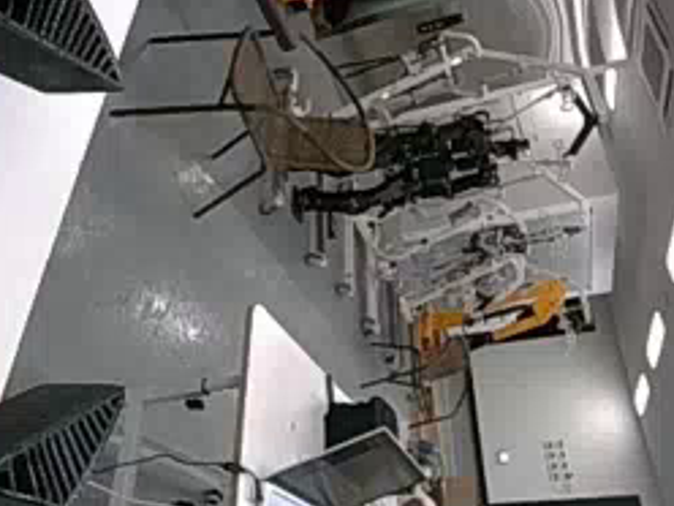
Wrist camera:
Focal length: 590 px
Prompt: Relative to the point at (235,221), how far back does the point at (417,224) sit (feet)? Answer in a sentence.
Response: The depth of the point at (417,224) minus the depth of the point at (235,221) comes out to 9.0ft.

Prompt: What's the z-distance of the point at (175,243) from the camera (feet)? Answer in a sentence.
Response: From the viewpoint of this photo, the point at (175,243) is 7.4ft away.

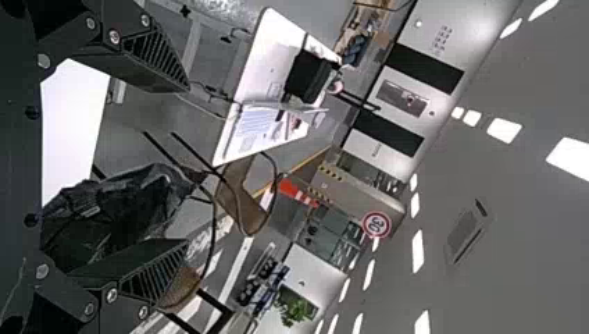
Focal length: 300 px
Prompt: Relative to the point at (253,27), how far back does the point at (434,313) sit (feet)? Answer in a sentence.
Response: The depth of the point at (434,313) minus the depth of the point at (253,27) comes out to 4.4ft.

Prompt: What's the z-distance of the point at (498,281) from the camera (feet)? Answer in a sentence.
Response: From the viewpoint of this photo, the point at (498,281) is 8.9ft away.

